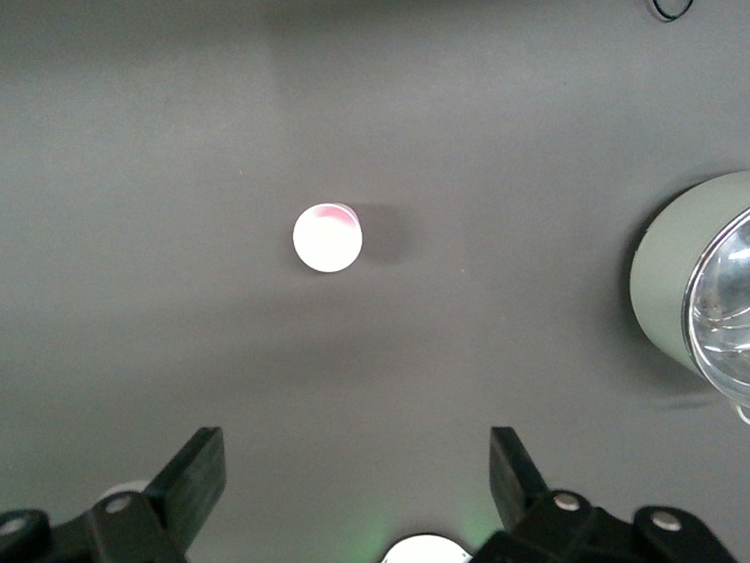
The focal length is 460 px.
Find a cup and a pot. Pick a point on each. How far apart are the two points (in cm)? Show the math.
Cup: at (328, 238), depth ~ 51.2 cm
Pot: at (684, 293), depth ~ 47.0 cm
Difference across the image ~ 38.1 cm
Depth difference = 51.2 - 47.0 = 4.2 cm
Total distance = sqrt(difference across the image**2 + depth difference**2) = sqrt(38.1**2 + 4.2**2) = 38.3 cm
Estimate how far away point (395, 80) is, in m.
0.53
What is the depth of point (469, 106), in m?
0.54
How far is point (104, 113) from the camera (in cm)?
55.1
